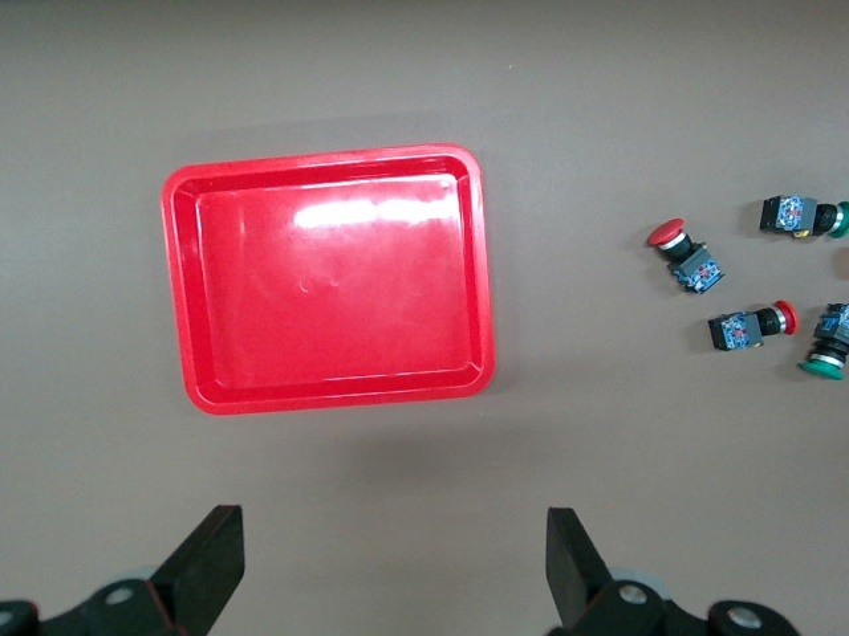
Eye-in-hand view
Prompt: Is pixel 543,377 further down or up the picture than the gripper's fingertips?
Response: up

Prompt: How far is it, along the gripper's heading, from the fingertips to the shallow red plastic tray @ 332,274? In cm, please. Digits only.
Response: 40.4

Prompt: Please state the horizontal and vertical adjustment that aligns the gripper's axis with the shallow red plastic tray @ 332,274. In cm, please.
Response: left by 9.5, then up by 8.0

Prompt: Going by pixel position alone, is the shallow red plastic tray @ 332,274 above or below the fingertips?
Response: above

